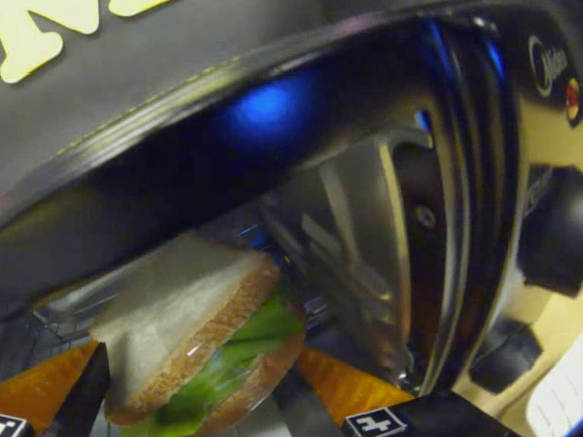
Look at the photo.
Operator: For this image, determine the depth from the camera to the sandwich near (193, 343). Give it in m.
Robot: 0.100
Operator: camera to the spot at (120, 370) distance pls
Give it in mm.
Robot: 109
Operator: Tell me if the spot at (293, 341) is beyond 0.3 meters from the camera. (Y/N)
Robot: N
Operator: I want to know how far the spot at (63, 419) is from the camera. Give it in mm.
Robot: 62
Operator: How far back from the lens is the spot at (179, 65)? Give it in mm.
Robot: 420
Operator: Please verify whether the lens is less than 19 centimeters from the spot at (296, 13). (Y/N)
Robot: N
